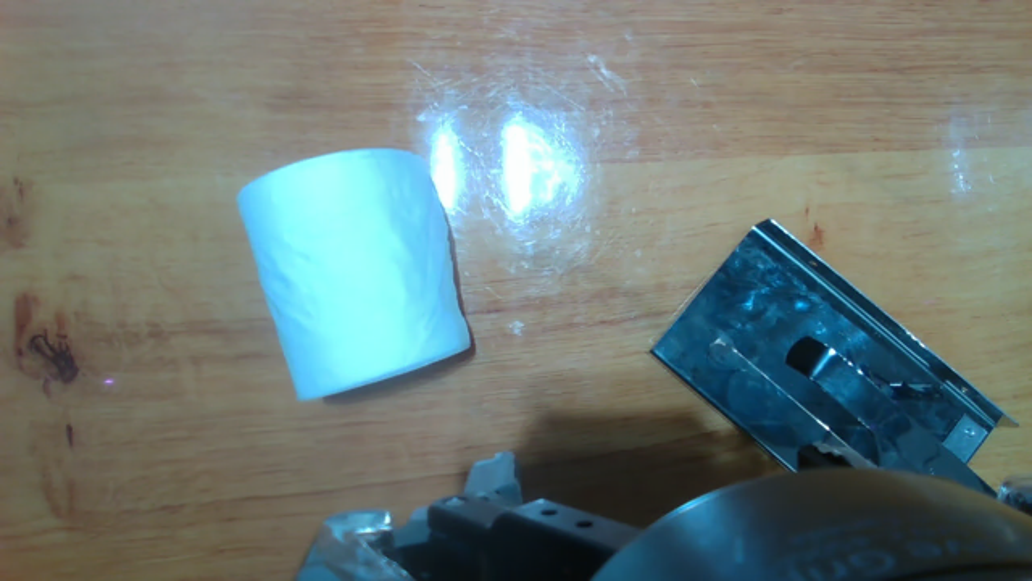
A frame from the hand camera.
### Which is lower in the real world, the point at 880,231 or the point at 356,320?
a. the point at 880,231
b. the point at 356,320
a

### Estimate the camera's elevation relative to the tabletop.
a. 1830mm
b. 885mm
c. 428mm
c

